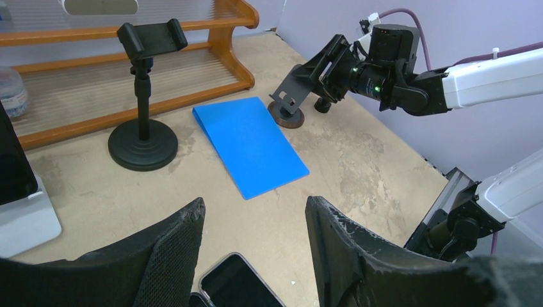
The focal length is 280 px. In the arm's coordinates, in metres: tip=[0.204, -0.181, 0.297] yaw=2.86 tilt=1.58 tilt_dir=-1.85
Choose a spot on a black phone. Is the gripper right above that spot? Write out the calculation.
Black phone: pixel (17, 179)
Going straight down, the gripper lands: below the picture
Error right in the picture ~ -0.242 m
Error up in the picture ~ 0.115 m
Picture right, in the arm's axes = (cos(yaw), sin(yaw)) = (cos(2.86), sin(2.86)) = (-0.961, 0.278)
Picture up, in the arm's axes = (-sin(yaw), cos(yaw)) = (-0.278, -0.961)
Move = error right * picture right + error up * picture up = -0.242 * (-0.961, 0.278) + 0.115 * (-0.278, -0.961) = (0.201, -0.178) m
Goal = tip + move = (0.204, -0.181) + (0.201, -0.178) = (0.405, -0.359) m
Distance to move = sqrt(0.201**2 + (-0.178)**2) = 0.268 m
Lined up (within 0.02 m)? 0.268 >= 0.02, so no
